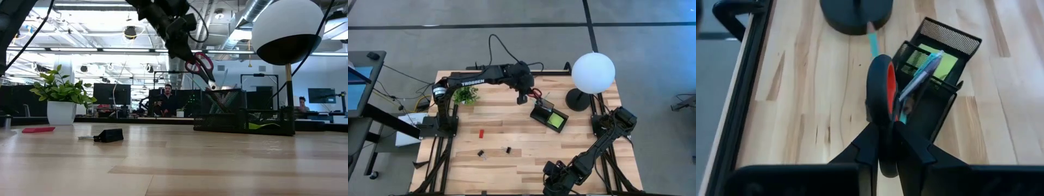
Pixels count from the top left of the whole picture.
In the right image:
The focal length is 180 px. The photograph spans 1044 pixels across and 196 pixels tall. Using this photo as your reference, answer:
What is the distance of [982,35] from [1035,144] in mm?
213

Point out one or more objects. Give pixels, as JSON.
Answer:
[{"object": "pens", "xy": [921, 76]}]

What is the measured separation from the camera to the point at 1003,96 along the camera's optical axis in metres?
0.30

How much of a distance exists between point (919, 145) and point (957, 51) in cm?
30.6

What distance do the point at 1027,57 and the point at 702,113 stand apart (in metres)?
1.59

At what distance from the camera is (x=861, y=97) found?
307 mm

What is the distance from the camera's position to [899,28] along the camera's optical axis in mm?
353

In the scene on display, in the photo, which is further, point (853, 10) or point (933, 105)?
point (853, 10)

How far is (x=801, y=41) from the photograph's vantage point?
1.134 feet

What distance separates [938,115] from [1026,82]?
0.588ft

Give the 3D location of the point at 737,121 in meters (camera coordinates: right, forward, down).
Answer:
(-0.220, 0.287, 0.035)

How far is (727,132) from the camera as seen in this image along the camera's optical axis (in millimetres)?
278

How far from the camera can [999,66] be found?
0.32 m

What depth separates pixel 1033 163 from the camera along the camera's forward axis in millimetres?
266

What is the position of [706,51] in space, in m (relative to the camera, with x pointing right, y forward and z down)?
(-1.202, 1.272, -0.358)

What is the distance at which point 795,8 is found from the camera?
373 mm

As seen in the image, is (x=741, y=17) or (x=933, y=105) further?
(x=741, y=17)

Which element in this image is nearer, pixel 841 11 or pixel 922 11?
pixel 841 11
